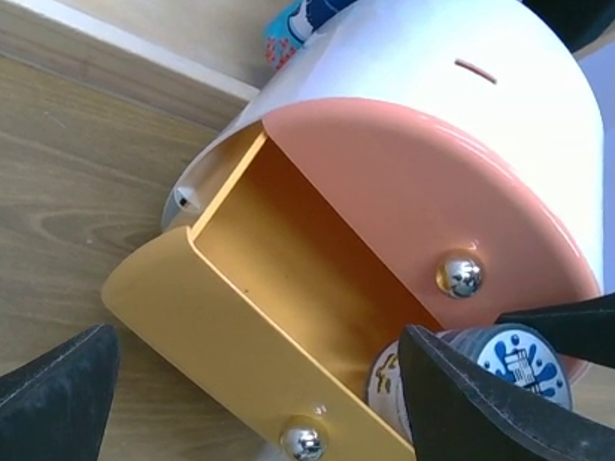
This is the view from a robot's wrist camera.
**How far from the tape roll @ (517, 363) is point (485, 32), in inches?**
My estimate is 6.7 in.

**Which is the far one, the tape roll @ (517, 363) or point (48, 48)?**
Point (48, 48) is more distant.

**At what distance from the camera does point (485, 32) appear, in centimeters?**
The depth is 31.2 cm.

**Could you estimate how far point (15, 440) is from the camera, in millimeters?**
It's roughly 89 mm from the lens.

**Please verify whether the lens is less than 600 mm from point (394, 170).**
yes

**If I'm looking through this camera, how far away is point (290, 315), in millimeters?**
Somewhere near 338 mm.

